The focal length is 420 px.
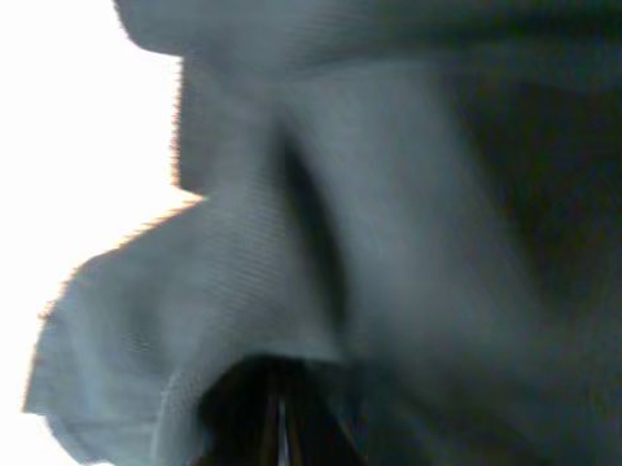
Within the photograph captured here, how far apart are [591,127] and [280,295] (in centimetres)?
9.5

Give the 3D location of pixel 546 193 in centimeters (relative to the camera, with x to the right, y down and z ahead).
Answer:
(6.3, -1.1, 11.6)

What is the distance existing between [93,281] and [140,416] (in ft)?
0.199

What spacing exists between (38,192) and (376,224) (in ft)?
0.344

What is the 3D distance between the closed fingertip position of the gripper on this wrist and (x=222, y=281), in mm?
45

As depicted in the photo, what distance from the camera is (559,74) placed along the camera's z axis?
0.104 m

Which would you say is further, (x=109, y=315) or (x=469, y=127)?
(x=109, y=315)

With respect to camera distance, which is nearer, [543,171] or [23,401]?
[543,171]

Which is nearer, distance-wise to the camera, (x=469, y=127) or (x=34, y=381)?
(x=469, y=127)

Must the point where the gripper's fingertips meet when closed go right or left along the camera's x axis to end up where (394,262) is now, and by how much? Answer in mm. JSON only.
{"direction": "right", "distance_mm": 31}

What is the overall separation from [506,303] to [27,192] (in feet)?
0.495

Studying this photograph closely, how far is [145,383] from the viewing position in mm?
154

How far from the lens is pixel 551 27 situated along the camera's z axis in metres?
0.098

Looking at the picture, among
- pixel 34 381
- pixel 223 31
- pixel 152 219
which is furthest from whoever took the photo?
pixel 34 381

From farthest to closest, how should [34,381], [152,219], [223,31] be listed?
1. [34,381]
2. [152,219]
3. [223,31]

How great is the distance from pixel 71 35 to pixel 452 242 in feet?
0.384

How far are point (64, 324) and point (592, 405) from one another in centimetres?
18.2

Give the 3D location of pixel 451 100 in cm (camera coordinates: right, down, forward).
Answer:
(3.5, -3.3, 10.7)

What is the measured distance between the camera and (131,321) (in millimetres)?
143

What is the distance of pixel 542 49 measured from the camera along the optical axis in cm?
10.1

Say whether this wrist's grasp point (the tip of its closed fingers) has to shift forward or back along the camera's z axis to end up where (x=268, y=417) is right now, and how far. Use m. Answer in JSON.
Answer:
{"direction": "back", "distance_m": 0.025}

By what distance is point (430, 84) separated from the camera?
10.5cm

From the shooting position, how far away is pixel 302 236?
0.124 metres

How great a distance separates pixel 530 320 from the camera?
0.425 feet

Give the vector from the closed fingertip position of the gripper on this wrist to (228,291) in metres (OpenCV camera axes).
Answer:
(-0.019, -0.015, 0.036)

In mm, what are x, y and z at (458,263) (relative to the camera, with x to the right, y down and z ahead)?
(42, 9, 125)

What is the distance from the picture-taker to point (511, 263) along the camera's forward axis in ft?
0.406
